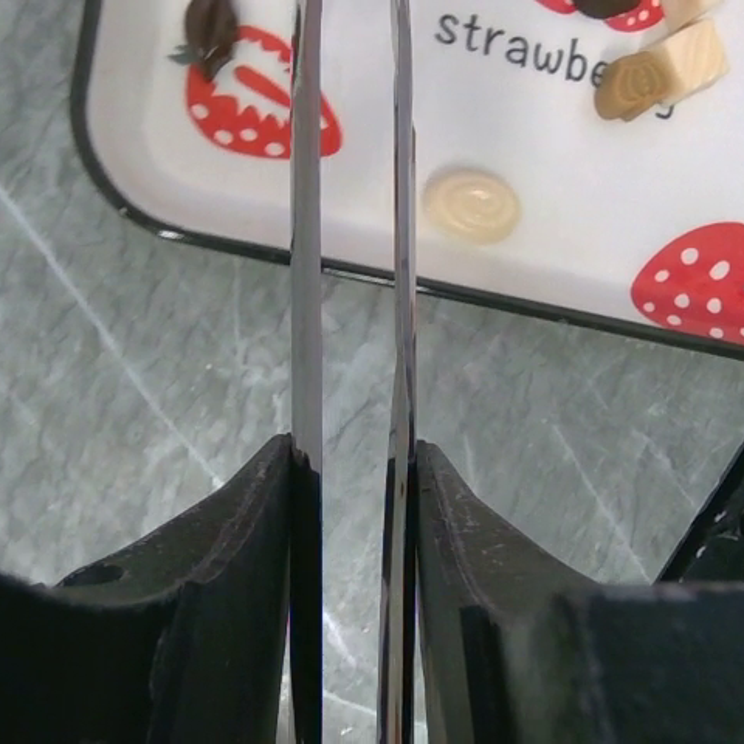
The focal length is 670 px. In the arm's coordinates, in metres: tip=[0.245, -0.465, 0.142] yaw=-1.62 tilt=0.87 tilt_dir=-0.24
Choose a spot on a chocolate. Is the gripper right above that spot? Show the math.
Chocolate: at (217, 39)
Where the gripper would land: (306, 408)
Offset right in the picture ≈ -0.035 m
Offset up in the picture ≈ 0.132 m
Picture right, in the arm's axes = (cos(yaw), sin(yaw)) = (cos(-1.62), sin(-1.62)) = (-0.049, -0.999)
Picture up, in the arm's axes = (-sin(yaw), cos(yaw)) = (0.999, -0.049)
Move = offset right * picture right + offset up * picture up = -0.035 * (-0.049, -0.999) + 0.132 * (0.999, -0.049) = (0.134, 0.028) m
Target = tip + move = (0.245, -0.465) + (0.134, 0.028) = (0.379, -0.437) m
Distance to move = sqrt(0.134^2 + 0.028^2) = 0.137 m
Lined up (within 0.02 m)? 0.137 >= 0.02, so no
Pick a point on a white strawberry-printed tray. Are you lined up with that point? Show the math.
White strawberry-printed tray: at (715, 236)
Where the gripper would land: (306, 408)
Offset right in the picture ≈ 0.178 m
Offset up in the picture ≈ 0.075 m
Picture right, in the arm's axes = (cos(yaw), sin(yaw)) = (cos(-1.62), sin(-1.62)) = (-0.049, -0.999)
Picture up, in the arm's axes = (-sin(yaw), cos(yaw)) = (0.999, -0.049)
Move = offset right * picture right + offset up * picture up = 0.178 * (-0.049, -0.999) + 0.075 * (0.999, -0.049) = (0.066, -0.181) m
Target = tip + move = (0.245, -0.465) + (0.066, -0.181) = (0.311, -0.646) m
Distance to move = sqrt(0.066^2 + (-0.181)^2) = 0.193 m
Lined up (within 0.02 m)? 0.193 >= 0.02, so no
